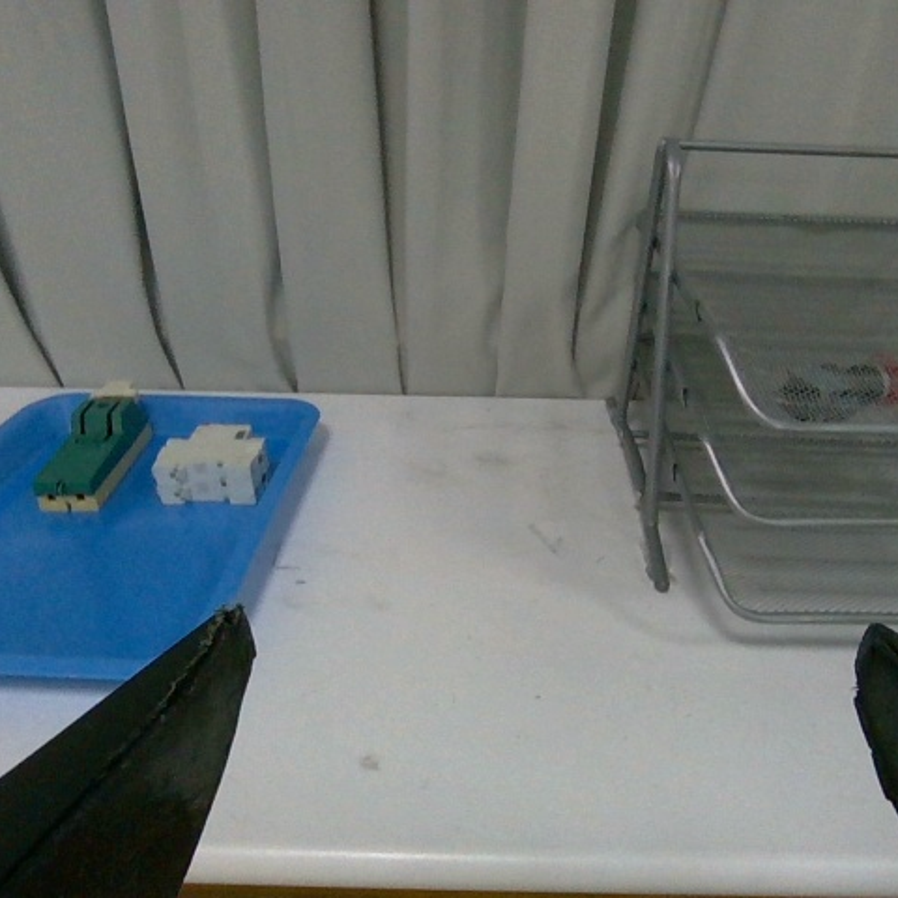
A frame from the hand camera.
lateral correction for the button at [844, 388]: 20 centimeters right
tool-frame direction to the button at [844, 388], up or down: down
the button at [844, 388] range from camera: 41 centimeters
